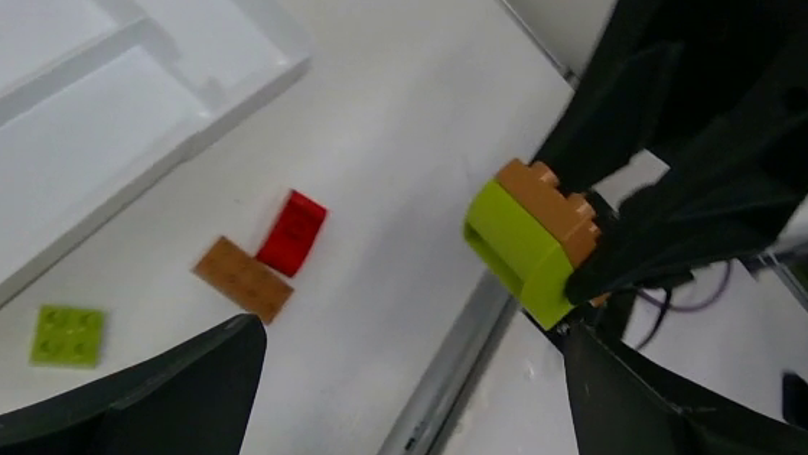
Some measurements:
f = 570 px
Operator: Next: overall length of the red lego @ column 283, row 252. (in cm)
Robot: roughly 5.8 cm
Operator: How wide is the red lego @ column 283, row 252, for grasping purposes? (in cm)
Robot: roughly 3.0 cm
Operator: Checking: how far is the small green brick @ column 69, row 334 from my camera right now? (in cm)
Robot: roughly 31.2 cm
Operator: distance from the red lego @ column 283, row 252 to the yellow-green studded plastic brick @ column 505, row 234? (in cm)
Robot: roughly 26.4 cm
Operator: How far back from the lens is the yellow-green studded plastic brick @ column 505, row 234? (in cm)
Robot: roughly 16.7 cm
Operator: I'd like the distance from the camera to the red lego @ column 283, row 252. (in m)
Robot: roughly 0.400 m
